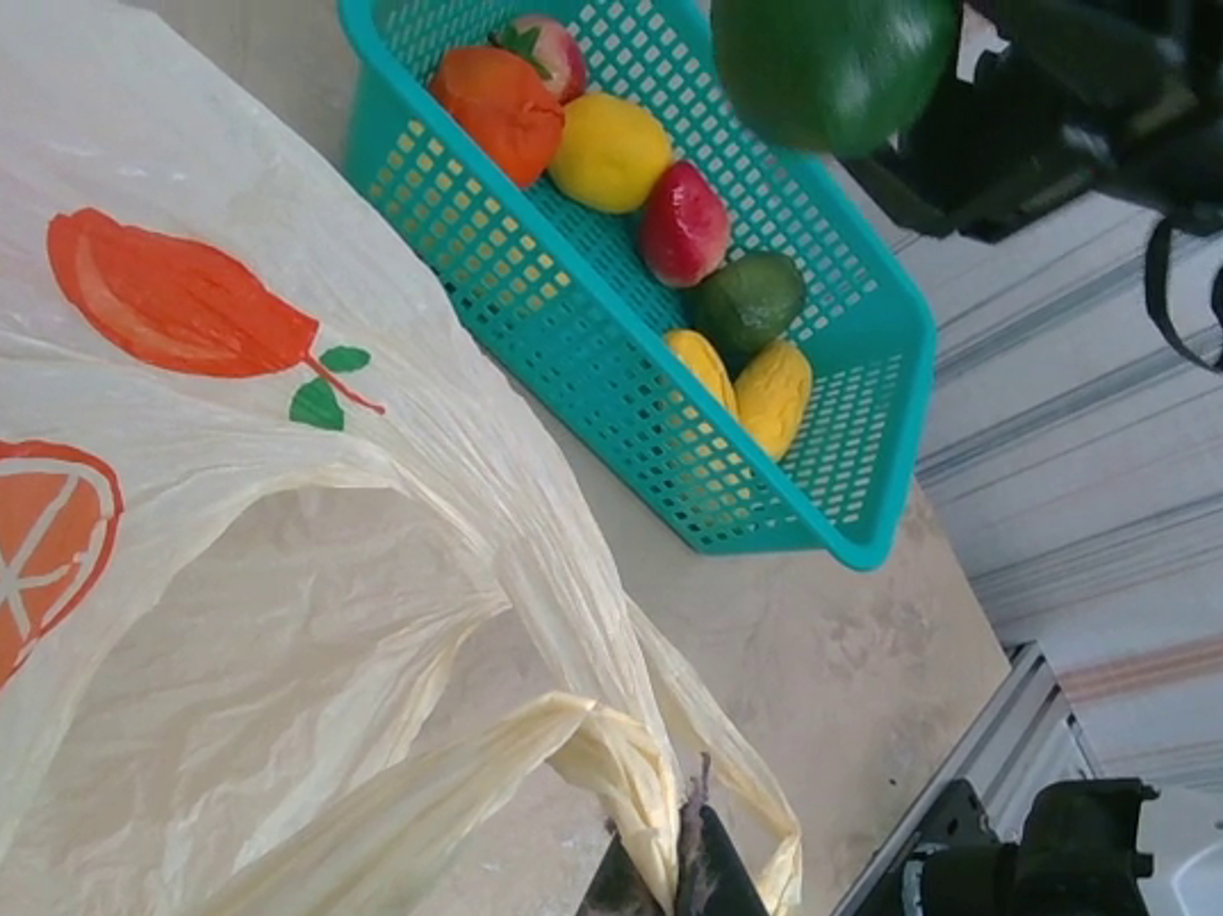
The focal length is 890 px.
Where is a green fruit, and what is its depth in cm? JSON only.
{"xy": [832, 78], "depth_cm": 20.9}
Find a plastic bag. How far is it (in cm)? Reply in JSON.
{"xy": [149, 320], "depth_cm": 21.7}
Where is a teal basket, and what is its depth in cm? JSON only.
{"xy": [543, 274], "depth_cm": 39.2}
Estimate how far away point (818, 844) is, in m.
0.51
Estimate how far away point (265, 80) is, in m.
0.43
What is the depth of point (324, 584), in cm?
34.9
